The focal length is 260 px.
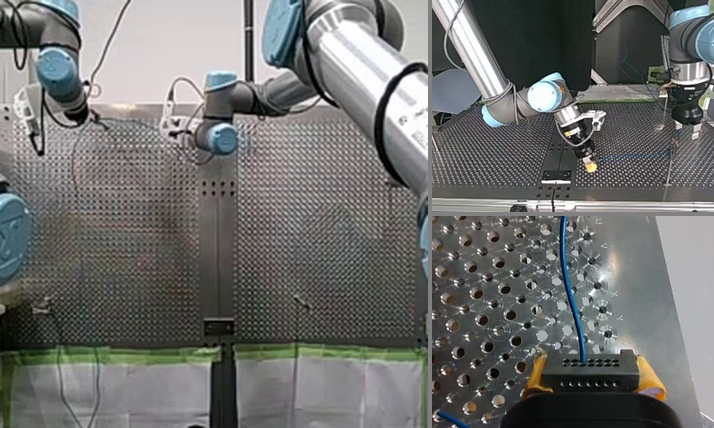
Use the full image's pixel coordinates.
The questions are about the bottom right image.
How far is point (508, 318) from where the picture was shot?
201 mm

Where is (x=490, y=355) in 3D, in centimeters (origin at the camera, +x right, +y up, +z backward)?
(-6.0, -2.4, -19.6)

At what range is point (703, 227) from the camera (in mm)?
231

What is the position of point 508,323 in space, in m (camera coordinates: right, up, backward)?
(-0.048, -0.001, -0.200)

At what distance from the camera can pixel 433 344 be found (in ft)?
0.631

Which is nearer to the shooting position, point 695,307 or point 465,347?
point 465,347

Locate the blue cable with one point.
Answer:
(569,292)

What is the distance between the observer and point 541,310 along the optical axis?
20.5cm

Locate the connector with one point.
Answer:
[591,368]

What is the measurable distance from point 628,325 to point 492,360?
107 millimetres

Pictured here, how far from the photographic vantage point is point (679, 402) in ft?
0.685

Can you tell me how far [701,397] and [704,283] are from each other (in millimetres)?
98

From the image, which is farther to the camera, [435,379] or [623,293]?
[623,293]

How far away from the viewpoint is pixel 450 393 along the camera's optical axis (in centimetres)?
19.0

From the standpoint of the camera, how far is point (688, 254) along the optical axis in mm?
228

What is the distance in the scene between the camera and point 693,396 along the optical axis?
0.210 metres

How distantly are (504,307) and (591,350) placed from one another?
0.073 meters

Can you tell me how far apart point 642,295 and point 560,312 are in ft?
0.227

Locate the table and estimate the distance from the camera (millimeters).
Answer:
(452,304), 197 millimeters
